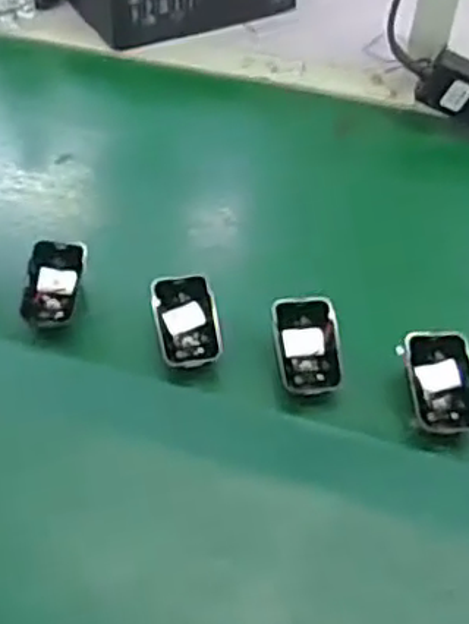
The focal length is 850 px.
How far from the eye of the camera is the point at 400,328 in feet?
3.077

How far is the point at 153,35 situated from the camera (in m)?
0.905

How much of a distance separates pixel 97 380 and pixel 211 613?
0.188 metres

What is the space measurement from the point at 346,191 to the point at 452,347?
339 mm

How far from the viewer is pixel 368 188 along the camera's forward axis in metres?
0.901

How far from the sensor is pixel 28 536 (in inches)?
22.33

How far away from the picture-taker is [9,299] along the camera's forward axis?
0.674 m

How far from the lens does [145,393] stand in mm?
631

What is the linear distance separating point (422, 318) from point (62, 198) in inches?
16.40

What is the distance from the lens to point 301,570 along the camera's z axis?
546 mm

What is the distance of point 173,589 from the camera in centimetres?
54.2

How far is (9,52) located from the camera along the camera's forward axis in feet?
3.255

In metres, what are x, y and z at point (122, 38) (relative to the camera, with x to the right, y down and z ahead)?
(-0.123, -0.301, 0.898)

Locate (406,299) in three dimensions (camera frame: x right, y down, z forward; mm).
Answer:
(184, -17, 934)

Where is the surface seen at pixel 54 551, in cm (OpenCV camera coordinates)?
(-11.7, 15.2, 56.0)

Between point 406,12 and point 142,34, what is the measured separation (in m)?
0.281
